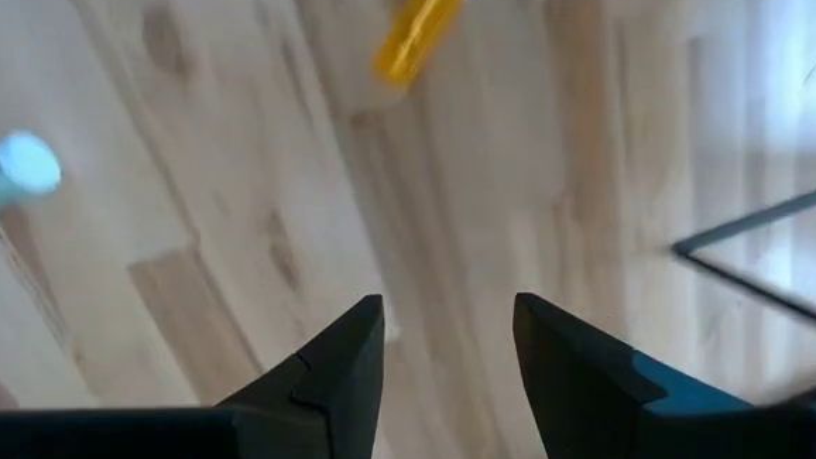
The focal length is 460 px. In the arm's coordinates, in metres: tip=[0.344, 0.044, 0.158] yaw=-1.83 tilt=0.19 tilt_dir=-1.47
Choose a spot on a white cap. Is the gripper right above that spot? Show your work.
White cap: pixel (26, 157)
Spot straight below the gripper: (381, 184)
Offset right in the image ≈ -0.172 m
Offset up in the image ≈ 0.022 m
Image right, in the arm's axes = (cos(yaw), sin(yaw)) = (cos(-1.83), sin(-1.83)) = (-0.256, -0.967)
Image up, in the arm's axes = (-sin(yaw), cos(yaw)) = (0.967, -0.256)
Move = offset right × image right + offset up × image up = -0.172 × (-0.256, -0.967) + 0.022 × (0.967, -0.256) = (0.065, 0.161) m
Goal = tip + move = (0.344, 0.044) + (0.065, 0.161) = (0.409, 0.205) m
Distance to move = √(0.065² + 0.161²) = 0.174 m
Lined up (within 0.02 m)? 0.174 ≥ 0.02, so no
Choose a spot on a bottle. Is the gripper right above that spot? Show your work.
Bottle: pixel (424, 20)
Spot straight below the gripper: (381, 184)
Offset right in the image ≈ 0.022 m
Offset up in the image ≈ 0.088 m
Image right, in the arm's axes = (cos(yaw), sin(yaw)) = (cos(-1.83), sin(-1.83)) = (-0.256, -0.967)
Image up, in the arm's axes = (-sin(yaw), cos(yaw)) = (0.967, -0.256)
Move = offset right × image right + offset up × image up = 0.022 × (-0.256, -0.967) + 0.088 × (0.967, -0.256) = (0.079, -0.044) m
Goal = tip + move = (0.344, 0.044) + (0.079, -0.044) = (0.423, 0.000) m
Distance to move = √(0.079² + (-0.044)²) = 0.090 m
Lined up (within 0.02 m)? 0.090 ≥ 0.02, so no
